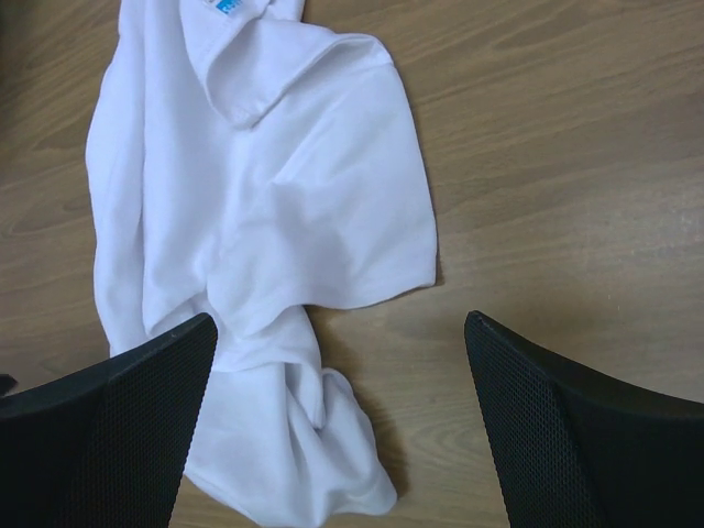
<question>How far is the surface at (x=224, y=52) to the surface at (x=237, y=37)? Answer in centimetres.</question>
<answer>1.4 cm.</answer>
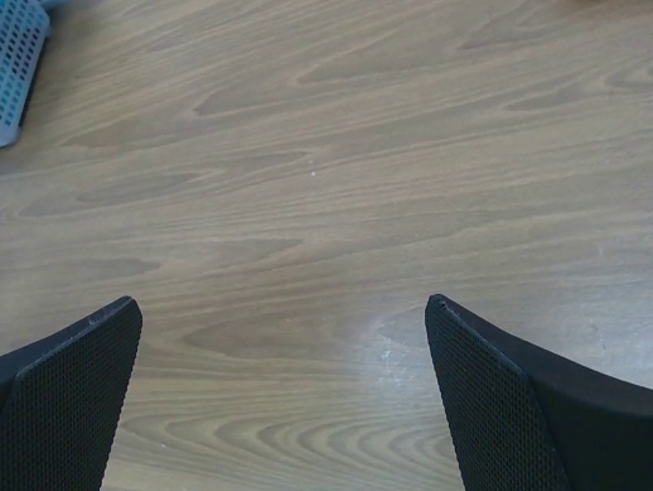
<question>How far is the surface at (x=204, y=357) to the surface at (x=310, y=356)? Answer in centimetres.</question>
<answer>8.8 cm.</answer>
